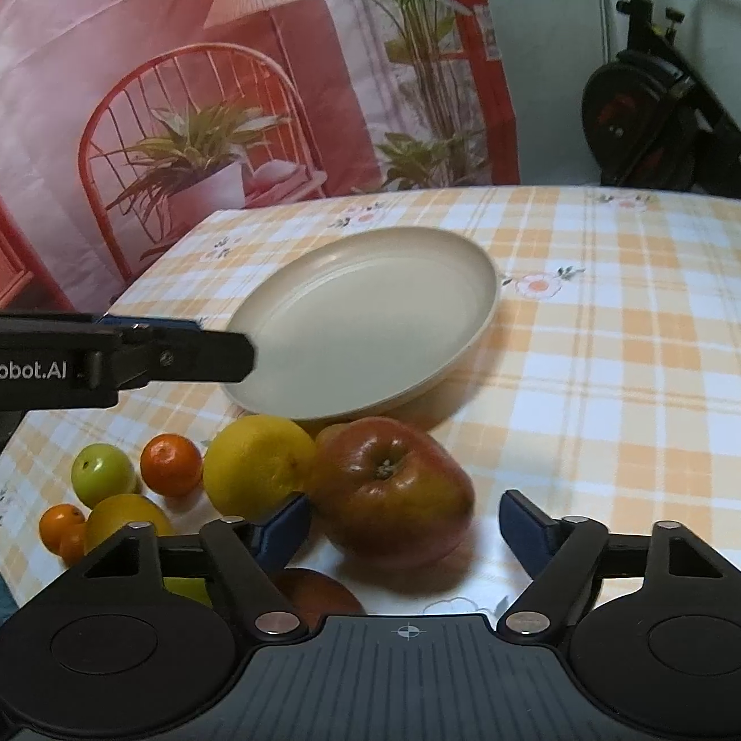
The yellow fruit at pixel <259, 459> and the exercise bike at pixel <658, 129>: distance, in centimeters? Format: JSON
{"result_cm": 127.3}
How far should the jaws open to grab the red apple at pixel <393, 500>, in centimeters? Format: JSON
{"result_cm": 5.4}
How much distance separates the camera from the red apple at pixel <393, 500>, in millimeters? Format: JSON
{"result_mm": 125}
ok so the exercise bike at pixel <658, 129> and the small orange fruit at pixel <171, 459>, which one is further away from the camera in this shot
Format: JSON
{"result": "exercise bike"}
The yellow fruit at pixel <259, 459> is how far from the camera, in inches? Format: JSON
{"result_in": 7.0}
